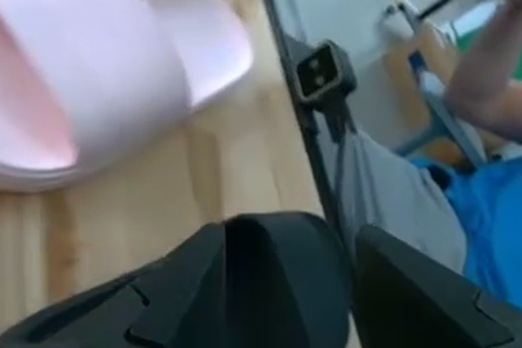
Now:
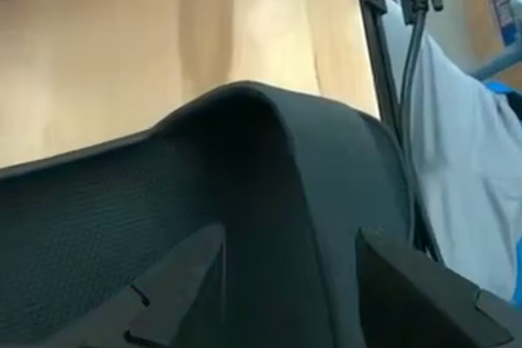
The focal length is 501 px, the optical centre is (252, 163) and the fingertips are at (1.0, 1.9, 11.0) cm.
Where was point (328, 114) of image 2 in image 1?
[293, 224]
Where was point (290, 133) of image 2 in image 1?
[271, 236]
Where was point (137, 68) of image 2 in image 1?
[169, 202]
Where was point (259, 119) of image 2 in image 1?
[254, 236]
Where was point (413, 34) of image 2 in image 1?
[339, 150]
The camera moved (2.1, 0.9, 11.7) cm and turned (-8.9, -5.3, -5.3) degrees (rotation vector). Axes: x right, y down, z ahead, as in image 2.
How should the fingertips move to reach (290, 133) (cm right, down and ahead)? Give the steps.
Same point in image 1: (271, 236)
Lens distortion: small
Without the rotation = (271, 236) rotated by (8.9, 5.3, 5.3) degrees = (314, 162)
Shift in y = 162 − 133 = 29 px
Pixels from centre = 162 − 163 = -1 px
Depth = (focal length × move down − pixels from centre × move ahead) / shift = (501 × 0.9 − (-1) × 11.7) / 29 = (450.9 − (-11.7)) / 29 = 462.6 / 29 = 16.0 cm
Right of the camera = (x − centre x) × depth / focal length = (290 − 252) × 16.0 / 501 = 1.2 cm
Down from the camera = (y − centre y) × depth / focal length = (133 − 163) × 16.0 / 501 = -1.0 cm
From the fingertips = (right, down, depth) − fingertips = (1.2, -1.0, 16.0) − (1.0, 1.9, 11.0) = (0.2, -2.9, 5.0) cm
Is that point where the fingertips would close? no
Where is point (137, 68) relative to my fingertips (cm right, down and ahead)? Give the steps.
Same point in image 1: (169, 202)
Lens distortion: small
Without the rotation = (169, 202) rotated by (8.9, 5.3, 5.3) degrees = (216, 118)
Shift in x = 216 − 137 = 79 px
Pixels from centre = 216 − 252 = -36 px
Depth = (focal length × move right − pixels from centre × move ahead) / shift = (501 × 2.1 − (-36) × 11.7) / 79 = (1052.1 − (-421.2)) / 79 = 1473.3 / 79 = 18.6 cm
Right of the camera = (x − centre x) × depth / focal length = (137 − 252) × 18.6 / 501 = -4.3 cm
Down from the camera = (y − centre y) × depth / focal length = (68 − 163) × 18.6 / 501 = -3.5 cm
From the fingertips = (right, down, depth) − fingertips = (-4.3, -3.5, 18.6) − (1.0, 1.9, 11.0) = (-5.3, -5.4, 7.6) cm
Is that point where the fingertips would close? no
